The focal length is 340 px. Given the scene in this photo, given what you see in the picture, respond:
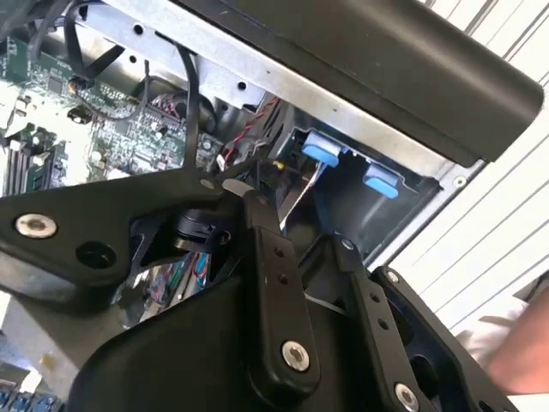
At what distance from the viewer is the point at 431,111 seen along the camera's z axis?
4.86 inches

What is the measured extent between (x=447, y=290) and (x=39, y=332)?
436mm

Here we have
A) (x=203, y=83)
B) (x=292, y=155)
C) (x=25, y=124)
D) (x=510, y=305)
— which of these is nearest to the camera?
(x=292, y=155)

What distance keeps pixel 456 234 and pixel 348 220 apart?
0.206m

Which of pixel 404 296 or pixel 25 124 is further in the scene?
pixel 25 124

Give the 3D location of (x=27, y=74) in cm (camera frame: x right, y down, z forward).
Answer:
(-20.1, -10.7, 27.3)

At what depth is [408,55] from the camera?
0.380 feet

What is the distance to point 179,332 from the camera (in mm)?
65

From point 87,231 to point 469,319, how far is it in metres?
0.490

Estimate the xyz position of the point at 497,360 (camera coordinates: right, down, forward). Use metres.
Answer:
(0.372, 0.258, 0.557)

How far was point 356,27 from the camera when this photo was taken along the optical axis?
0.367ft

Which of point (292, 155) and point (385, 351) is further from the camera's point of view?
point (292, 155)

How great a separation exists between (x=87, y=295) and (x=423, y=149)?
0.123 m

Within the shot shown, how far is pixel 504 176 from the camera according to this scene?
1.052ft

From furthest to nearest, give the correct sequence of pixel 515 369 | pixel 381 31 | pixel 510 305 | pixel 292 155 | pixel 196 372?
1. pixel 510 305
2. pixel 515 369
3. pixel 292 155
4. pixel 381 31
5. pixel 196 372

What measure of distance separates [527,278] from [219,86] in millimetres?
413

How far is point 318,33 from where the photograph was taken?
0.112 metres

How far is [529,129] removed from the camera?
29.5 centimetres

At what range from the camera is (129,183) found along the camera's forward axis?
0.295ft

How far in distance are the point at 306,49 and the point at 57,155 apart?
0.288 metres

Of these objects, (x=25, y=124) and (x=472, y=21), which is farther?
(x=25, y=124)

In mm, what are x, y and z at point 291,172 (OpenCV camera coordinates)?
(8, -15, 154)

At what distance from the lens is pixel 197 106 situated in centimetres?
19.9
